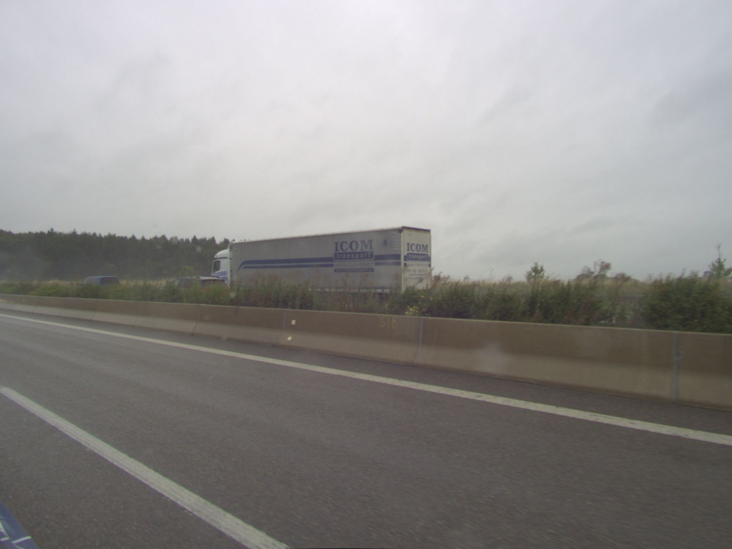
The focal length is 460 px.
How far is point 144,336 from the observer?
11.6 meters

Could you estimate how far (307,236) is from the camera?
25.4m

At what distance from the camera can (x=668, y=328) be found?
6.02m

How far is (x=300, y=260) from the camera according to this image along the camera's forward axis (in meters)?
25.8

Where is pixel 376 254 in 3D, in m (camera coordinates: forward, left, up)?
(22.33, -0.51, 0.94)

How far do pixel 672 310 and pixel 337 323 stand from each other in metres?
5.37

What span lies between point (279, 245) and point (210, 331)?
15828mm

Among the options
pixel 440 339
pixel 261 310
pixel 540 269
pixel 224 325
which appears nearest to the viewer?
pixel 440 339

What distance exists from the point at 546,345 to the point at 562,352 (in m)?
0.23

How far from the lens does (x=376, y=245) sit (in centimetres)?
2232

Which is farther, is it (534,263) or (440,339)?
(534,263)

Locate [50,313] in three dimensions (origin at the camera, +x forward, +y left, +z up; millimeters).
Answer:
(19149, 13657, -1641)

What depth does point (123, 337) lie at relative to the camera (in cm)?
1179

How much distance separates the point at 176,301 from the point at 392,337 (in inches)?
373

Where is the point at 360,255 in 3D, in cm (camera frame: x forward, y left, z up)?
(2311, 31, 96)

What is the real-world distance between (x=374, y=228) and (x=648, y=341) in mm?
17226

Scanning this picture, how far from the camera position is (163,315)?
13349 millimetres

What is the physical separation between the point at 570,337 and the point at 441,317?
196 centimetres

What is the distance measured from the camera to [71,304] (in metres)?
17.9

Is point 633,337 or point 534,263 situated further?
point 534,263

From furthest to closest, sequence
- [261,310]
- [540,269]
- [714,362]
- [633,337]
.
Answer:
[540,269] > [261,310] > [633,337] > [714,362]

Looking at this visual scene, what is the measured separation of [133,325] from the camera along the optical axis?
553 inches

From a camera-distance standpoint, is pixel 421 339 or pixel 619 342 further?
pixel 421 339
